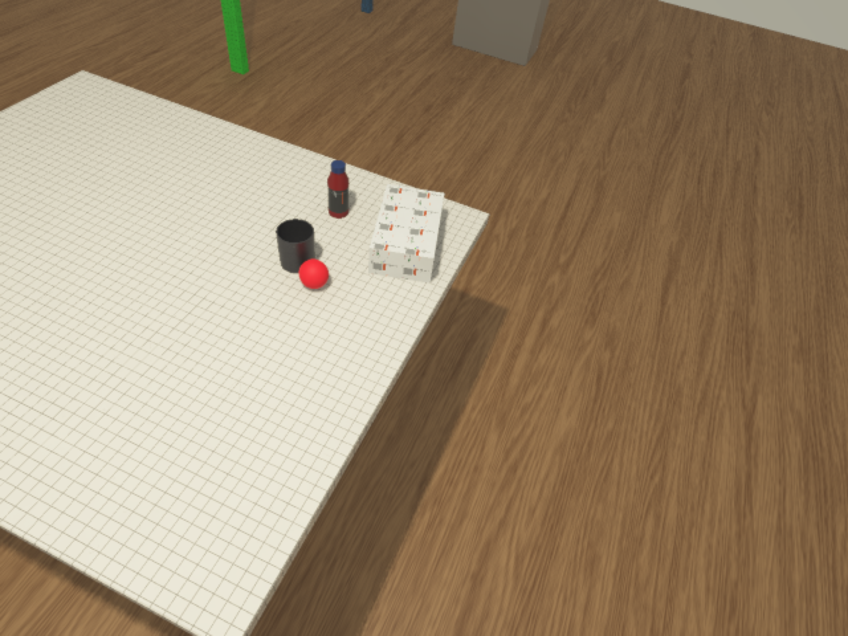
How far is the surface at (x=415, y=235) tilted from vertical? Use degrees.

90°

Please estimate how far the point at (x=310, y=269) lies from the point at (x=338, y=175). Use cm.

23.3 cm

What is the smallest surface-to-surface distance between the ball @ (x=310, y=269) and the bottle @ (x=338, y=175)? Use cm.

17.6 cm

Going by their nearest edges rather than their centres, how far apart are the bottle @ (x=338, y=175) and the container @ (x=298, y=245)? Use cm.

12.0 cm

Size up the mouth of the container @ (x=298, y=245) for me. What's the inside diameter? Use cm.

6.6 cm

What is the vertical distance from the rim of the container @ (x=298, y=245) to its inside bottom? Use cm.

7.2 cm

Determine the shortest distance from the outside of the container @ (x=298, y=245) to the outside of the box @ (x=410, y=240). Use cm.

10.8 cm

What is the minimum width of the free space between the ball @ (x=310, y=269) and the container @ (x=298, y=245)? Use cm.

0.9 cm

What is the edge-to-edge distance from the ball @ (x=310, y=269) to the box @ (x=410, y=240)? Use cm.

8.1 cm

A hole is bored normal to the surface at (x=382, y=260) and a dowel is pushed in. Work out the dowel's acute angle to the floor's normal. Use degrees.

90°

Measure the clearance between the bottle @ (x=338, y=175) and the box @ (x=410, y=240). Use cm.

7.6 cm

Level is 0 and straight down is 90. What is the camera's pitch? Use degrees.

49°

